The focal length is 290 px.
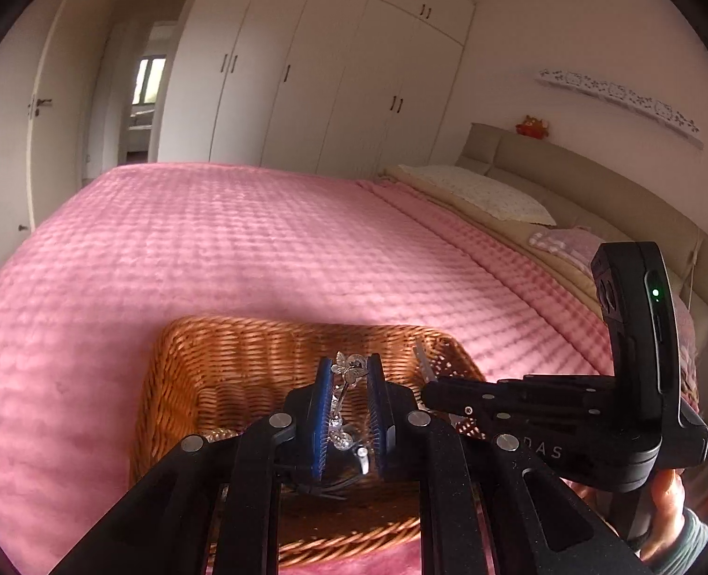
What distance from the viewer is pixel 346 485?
6.33 inches

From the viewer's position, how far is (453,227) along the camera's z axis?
0.959 metres

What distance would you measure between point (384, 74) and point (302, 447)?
227.3 cm

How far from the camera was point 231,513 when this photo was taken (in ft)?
0.139

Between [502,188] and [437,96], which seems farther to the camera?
[437,96]

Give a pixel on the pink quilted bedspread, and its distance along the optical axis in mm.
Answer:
(258, 242), 497 mm

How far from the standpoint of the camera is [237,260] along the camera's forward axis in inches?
16.73

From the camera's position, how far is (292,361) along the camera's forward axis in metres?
0.253

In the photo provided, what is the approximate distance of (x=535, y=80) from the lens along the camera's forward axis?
4.127ft

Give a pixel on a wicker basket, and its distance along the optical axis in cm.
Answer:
[239, 359], 23.7 cm

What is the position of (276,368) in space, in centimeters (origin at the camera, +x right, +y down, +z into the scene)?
(-7.0, 7.4, 24.8)

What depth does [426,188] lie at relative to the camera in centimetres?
125.7

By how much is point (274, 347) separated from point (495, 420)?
7.50 inches

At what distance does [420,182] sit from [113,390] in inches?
53.99

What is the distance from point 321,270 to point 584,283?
2.530 feet

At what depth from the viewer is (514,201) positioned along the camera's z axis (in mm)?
1011

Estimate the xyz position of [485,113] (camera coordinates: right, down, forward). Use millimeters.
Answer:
(973, -1289, 1681)

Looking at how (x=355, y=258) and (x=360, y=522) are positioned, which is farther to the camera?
(x=355, y=258)

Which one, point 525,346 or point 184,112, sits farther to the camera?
point 184,112
